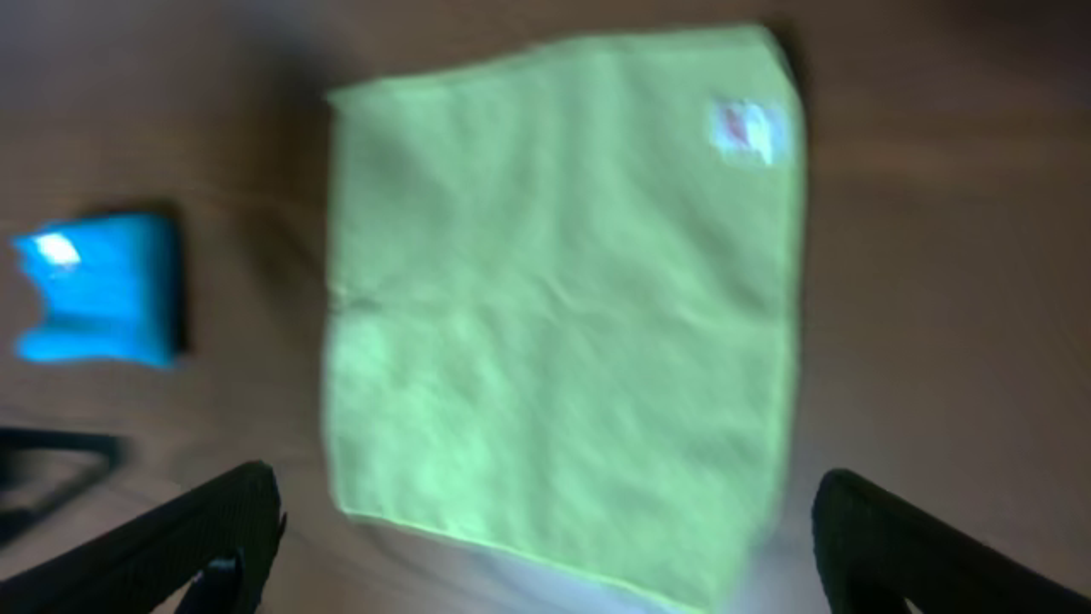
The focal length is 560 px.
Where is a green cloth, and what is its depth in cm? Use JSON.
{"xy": [566, 248], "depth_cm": 31.8}
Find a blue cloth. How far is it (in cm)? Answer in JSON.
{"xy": [99, 261], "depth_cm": 44.2}
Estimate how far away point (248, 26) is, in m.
0.406
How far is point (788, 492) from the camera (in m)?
0.279
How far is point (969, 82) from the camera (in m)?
0.239
